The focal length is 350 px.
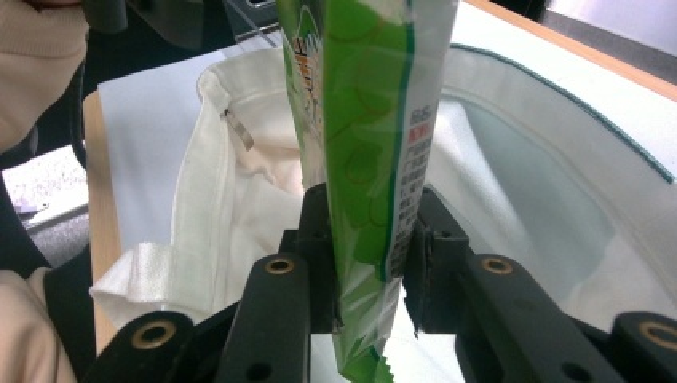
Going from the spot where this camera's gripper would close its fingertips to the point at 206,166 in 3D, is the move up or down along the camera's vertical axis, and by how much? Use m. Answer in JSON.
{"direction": "up", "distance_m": 0.022}

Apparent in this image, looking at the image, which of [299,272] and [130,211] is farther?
[130,211]

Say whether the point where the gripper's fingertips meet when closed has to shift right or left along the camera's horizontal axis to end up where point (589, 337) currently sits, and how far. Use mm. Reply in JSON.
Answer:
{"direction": "right", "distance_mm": 37}

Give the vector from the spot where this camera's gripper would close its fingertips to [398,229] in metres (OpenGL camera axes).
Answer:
(0.004, 0.000, 0.037)

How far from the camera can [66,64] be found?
277mm

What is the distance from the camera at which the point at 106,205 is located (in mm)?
312

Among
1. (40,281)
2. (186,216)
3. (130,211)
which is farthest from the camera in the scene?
(40,281)

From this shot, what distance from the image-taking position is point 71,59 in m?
0.277

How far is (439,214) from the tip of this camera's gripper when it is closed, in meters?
0.031

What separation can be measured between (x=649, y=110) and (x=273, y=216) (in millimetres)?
359

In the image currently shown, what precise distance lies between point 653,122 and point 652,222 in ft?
0.838

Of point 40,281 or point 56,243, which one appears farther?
point 56,243

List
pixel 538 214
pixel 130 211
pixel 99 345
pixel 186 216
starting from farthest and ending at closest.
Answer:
pixel 130 211, pixel 99 345, pixel 538 214, pixel 186 216

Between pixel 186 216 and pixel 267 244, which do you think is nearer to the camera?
pixel 186 216

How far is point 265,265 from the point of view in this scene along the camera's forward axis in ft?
0.240

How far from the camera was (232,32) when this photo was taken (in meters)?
0.510

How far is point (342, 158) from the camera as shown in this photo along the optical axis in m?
0.061

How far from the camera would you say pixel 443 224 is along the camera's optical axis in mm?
82

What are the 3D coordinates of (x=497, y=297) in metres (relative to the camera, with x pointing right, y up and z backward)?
(0.029, -0.019, -0.061)

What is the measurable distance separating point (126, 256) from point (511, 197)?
0.214 m

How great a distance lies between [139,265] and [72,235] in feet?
4.049

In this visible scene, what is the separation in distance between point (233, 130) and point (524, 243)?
19.0 cm

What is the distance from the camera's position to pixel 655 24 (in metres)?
1.319

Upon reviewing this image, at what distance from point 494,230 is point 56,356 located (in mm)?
366

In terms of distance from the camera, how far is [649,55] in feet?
4.474

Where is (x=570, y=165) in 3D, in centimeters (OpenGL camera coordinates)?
(11.4, 1.3, -16.7)

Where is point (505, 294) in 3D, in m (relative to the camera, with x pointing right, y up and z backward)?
(0.031, -0.019, -0.062)
